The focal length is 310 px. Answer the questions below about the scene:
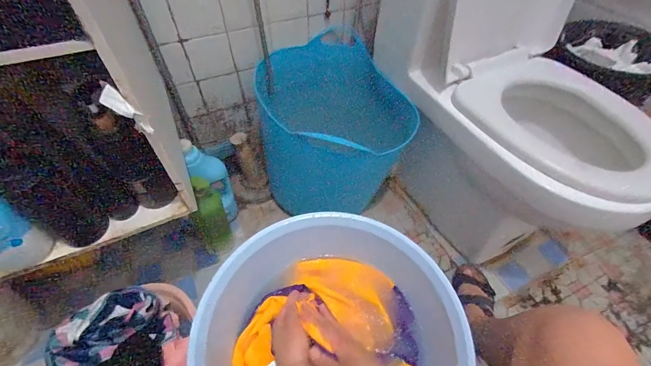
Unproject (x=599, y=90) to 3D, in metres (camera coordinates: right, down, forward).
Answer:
(0.591, -0.201, 0.671)

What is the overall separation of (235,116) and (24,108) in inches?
22.18

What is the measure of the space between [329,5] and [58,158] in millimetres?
721

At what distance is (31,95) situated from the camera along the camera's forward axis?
0.443 m

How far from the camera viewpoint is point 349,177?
1025mm

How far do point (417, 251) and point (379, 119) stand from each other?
0.559 metres

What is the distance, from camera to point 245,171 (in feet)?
3.240

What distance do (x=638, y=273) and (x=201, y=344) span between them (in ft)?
3.817

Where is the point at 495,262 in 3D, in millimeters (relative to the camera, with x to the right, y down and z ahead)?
(474, 222, 868)

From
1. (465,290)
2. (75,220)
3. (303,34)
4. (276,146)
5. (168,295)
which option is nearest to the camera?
(75,220)

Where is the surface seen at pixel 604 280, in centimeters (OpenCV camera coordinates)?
(77.4, 27.1, 86.2)

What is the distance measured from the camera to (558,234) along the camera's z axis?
0.903 meters

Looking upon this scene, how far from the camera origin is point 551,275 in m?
0.852

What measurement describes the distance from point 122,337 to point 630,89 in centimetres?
129.8

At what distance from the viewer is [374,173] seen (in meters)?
1.017

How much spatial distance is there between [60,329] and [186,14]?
710 millimetres

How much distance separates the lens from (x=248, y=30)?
836 millimetres

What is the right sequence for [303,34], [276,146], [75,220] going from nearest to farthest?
[75,220]
[303,34]
[276,146]

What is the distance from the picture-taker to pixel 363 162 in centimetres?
101.6

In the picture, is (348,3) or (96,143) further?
(348,3)

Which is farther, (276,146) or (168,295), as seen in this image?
(276,146)

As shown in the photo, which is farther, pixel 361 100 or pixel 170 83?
pixel 361 100

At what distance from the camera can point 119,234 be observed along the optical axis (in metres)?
0.532
